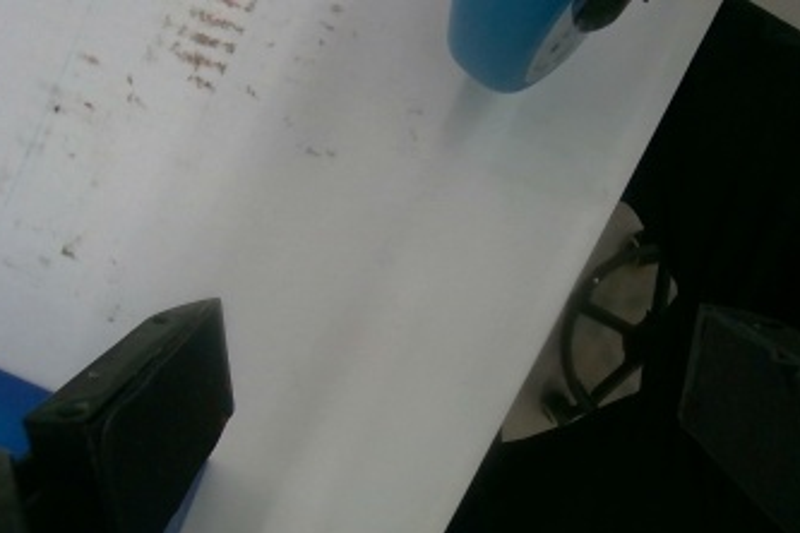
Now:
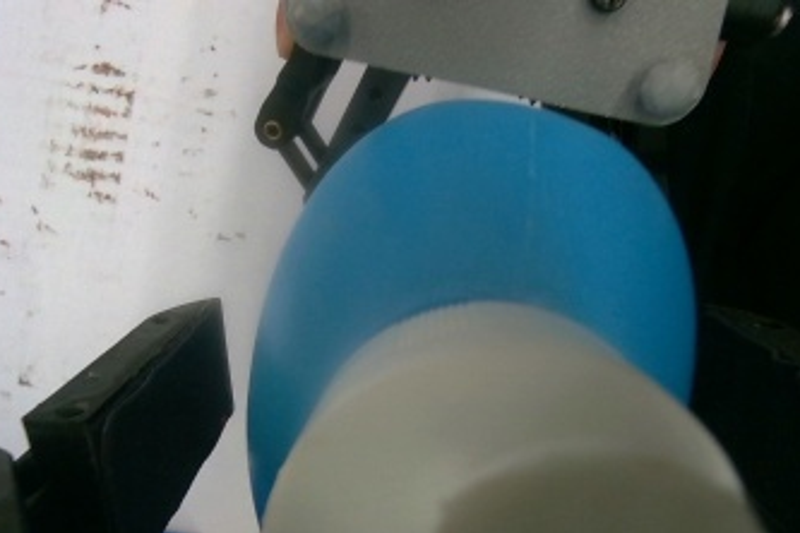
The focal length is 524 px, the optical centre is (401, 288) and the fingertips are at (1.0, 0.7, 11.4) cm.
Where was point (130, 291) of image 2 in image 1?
[203, 185]
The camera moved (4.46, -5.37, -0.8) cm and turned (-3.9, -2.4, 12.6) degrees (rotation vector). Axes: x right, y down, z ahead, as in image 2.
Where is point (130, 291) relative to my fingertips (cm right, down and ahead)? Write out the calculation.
Same point in image 1: (203, 185)
Lens distortion: small
Corrected for the turn = (203, 185) rotated by (3.9, 2.4, -12.6) degrees = (204, 193)
Disparity in y = 193 - 291 = -98 px
Pixels from centre = 193 - 288 = -95 px
Depth = (focal length × move down - pixels from centre × move ahead) / disparity = (524 × (-5.37) - (-95) × (-0.8)) / (-98) = (-2813.88 - 76) / (-98) = -2889.88 / (-98) = 29.5 cm
Right of the camera = (x - centre x) × depth / focal length = (130 - 401) × 29.5 / 524 = -15.3 cm
Down from the camera = (y - centre y) × depth / focal length = (291 - 288) × 29.5 / 524 = 0.2 cm
Offset = (right, down, depth) - fingertips = (-15.3, 0.2, 29.5) - (1.0, 0.7, 11.4) = (-16.3, -0.5, 18.1) cm
Would the fingertips close on that exact spot? no
